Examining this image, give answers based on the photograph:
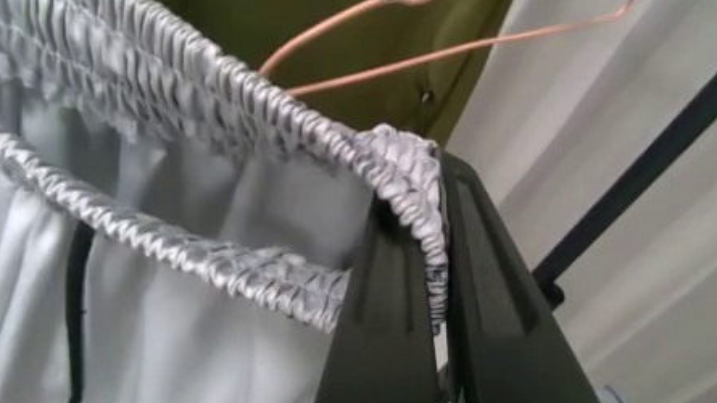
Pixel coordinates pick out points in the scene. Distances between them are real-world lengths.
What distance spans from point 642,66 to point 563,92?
14.4cm

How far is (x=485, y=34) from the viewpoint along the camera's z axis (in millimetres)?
512

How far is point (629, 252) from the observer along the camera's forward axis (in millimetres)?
1139

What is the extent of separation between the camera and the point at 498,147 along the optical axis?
109.3cm

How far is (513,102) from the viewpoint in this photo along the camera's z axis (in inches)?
40.54

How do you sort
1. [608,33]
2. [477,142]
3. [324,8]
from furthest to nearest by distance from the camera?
[477,142], [608,33], [324,8]

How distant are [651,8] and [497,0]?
1.683 ft

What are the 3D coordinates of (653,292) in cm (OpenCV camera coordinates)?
(66.2, 20.5, 114.0)

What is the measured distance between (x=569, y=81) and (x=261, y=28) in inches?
27.71

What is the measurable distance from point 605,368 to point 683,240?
39.3 centimetres

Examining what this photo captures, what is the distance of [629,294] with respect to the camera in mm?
1181

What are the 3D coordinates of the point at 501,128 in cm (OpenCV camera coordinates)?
(29.8, -15.2, 106.6)

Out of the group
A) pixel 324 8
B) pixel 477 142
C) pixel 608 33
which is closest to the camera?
pixel 324 8

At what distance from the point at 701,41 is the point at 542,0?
282 millimetres

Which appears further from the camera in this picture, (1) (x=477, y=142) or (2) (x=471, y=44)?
(1) (x=477, y=142)

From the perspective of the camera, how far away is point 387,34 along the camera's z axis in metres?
0.491

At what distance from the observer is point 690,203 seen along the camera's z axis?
1.024 meters

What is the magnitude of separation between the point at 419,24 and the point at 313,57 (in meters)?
0.107

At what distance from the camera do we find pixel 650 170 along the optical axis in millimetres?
396

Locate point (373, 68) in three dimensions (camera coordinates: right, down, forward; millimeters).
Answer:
(15, -133, 517)

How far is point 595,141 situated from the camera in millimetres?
1032

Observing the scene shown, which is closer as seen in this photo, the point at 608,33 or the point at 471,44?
the point at 471,44
